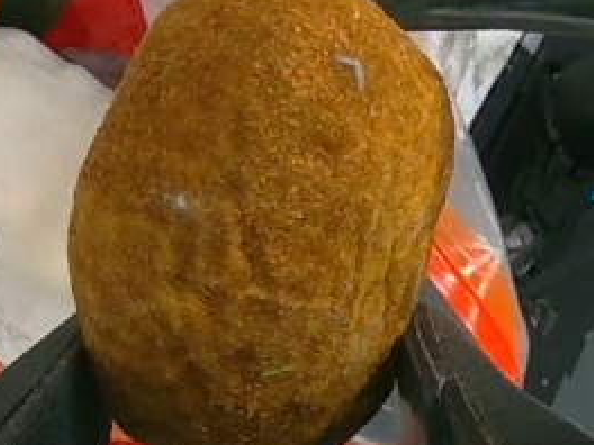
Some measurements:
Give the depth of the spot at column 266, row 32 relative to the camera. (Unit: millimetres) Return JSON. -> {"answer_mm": 113}
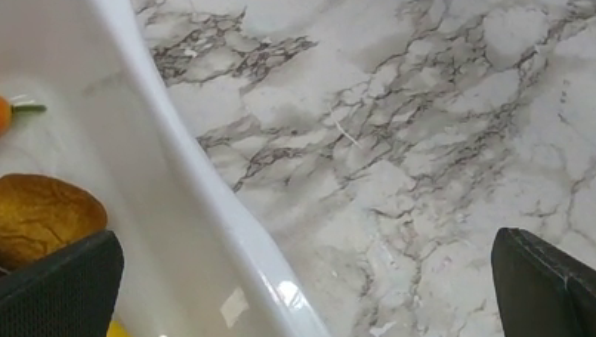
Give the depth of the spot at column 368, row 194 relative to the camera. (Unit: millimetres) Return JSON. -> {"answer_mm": 426}
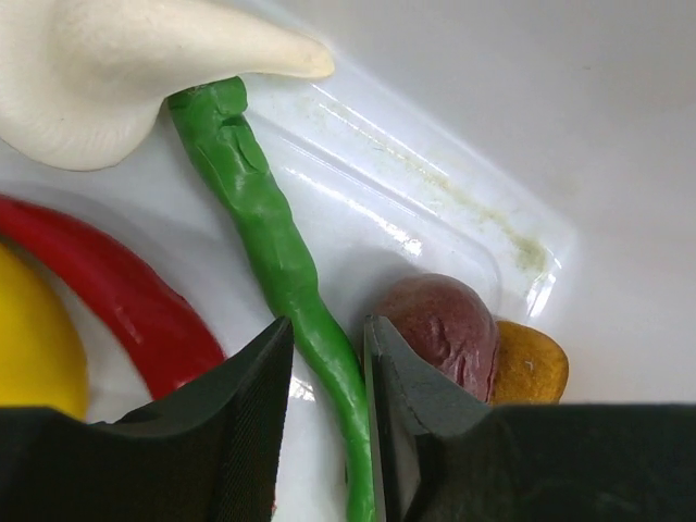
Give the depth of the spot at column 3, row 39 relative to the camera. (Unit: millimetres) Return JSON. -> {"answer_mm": 117}
